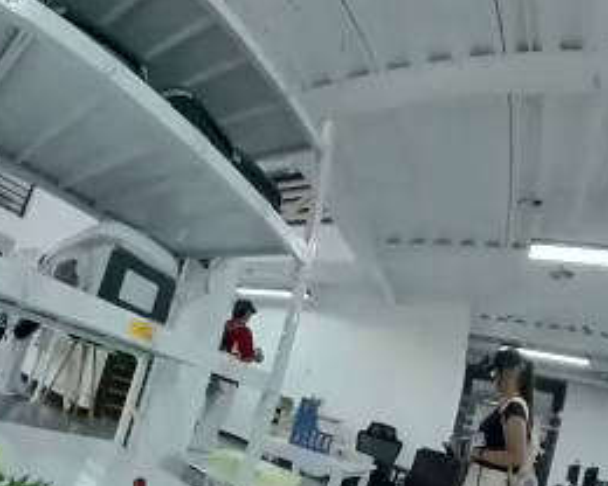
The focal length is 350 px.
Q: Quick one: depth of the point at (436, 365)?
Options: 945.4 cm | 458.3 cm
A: 458.3 cm
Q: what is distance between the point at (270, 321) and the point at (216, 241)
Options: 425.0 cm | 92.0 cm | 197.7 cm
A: 425.0 cm
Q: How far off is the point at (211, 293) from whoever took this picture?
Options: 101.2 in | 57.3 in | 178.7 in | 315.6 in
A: 57.3 in
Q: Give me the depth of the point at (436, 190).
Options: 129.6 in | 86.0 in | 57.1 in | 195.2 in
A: 129.6 in
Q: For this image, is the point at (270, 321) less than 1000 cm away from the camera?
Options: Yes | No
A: Yes
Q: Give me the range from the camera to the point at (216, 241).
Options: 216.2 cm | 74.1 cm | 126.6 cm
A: 126.6 cm
